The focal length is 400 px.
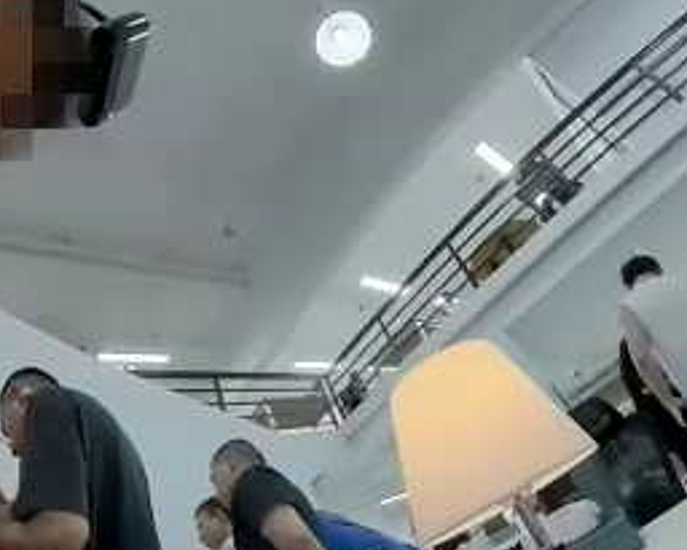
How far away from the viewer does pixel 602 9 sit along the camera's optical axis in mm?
3541

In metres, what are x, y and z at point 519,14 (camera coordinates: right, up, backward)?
(1.744, 3.115, -4.168)

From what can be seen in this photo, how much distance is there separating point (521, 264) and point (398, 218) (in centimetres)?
284.4

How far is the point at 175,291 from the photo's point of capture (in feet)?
20.03

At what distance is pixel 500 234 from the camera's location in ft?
13.03

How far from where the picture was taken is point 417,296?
15.311 feet

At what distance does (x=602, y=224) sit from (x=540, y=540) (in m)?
3.27

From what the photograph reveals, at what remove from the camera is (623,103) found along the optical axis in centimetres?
317.0

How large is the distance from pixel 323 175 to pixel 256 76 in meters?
1.44

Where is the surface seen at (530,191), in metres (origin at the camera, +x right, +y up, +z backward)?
(1.790, 0.902, -3.800)

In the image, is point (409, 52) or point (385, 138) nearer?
point (409, 52)

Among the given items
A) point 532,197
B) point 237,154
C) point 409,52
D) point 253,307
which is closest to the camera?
point 532,197

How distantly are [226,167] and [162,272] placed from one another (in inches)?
68.87

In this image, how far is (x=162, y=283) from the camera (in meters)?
5.98

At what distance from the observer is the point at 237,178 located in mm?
5301

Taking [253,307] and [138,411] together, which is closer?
[138,411]

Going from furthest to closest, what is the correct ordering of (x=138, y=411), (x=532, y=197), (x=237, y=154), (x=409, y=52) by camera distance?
(x=237, y=154) → (x=409, y=52) → (x=532, y=197) → (x=138, y=411)

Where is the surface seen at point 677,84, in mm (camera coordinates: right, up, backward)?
(2715, 1898, -2710)

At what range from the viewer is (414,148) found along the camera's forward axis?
17.283 feet

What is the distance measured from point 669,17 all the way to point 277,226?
5.16m

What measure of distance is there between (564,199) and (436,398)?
3.77 metres

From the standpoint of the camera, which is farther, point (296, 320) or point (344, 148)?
point (296, 320)

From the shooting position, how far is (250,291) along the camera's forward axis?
643.4cm
